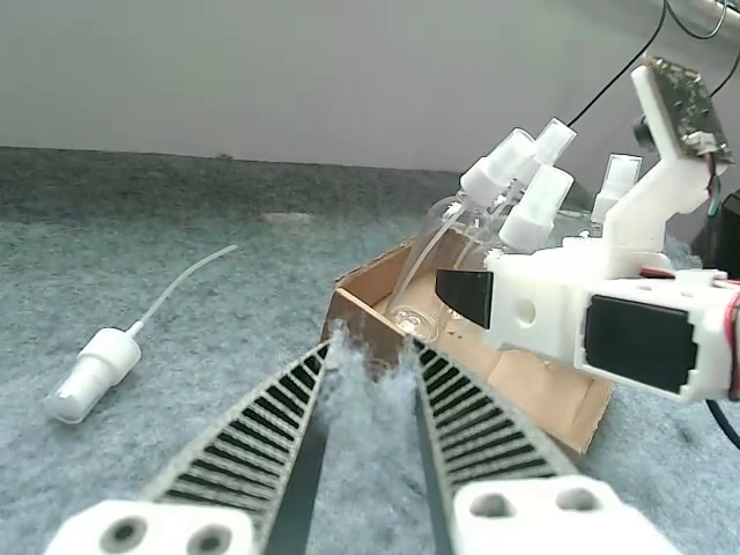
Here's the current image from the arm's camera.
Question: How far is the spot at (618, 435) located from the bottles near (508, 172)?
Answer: 184 mm

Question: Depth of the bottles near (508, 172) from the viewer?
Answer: 282 mm

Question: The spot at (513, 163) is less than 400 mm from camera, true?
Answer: Yes

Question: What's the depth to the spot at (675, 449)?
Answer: 338 mm

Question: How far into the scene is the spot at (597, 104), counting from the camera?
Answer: 678 mm

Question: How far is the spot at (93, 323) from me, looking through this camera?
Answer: 278 mm

